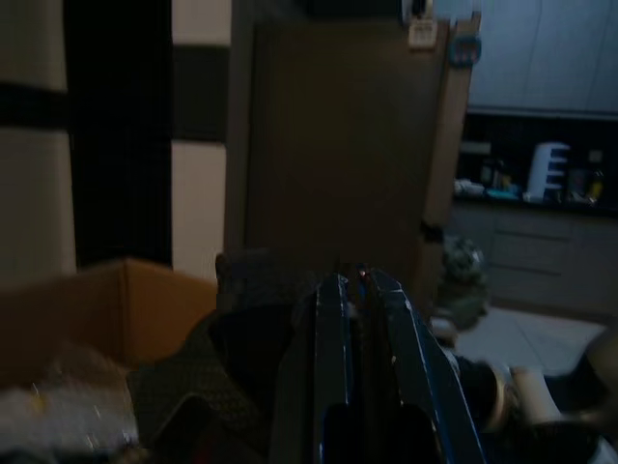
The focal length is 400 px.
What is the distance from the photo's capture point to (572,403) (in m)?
0.332

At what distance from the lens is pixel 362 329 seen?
82 millimetres

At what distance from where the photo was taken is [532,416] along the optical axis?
0.329 meters

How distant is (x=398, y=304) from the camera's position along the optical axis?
8.1 centimetres

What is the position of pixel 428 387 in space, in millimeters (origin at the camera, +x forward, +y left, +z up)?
(65, -19, -26)

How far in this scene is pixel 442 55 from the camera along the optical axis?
938 millimetres

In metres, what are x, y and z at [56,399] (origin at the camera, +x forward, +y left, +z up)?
(0.389, 0.257, -0.170)

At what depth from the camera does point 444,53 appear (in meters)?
0.935

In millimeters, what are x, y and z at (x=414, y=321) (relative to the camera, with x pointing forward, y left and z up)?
(77, -20, -18)

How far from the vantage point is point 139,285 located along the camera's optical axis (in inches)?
20.64

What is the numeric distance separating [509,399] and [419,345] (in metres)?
0.340

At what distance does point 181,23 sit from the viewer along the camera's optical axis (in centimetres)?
98.8

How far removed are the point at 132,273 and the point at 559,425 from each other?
0.502 m

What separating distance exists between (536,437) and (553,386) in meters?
0.055

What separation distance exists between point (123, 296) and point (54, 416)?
0.623 ft

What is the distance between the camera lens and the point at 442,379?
2.65 inches

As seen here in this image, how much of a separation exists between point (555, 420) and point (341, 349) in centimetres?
34.1

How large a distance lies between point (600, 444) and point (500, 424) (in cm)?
7.4
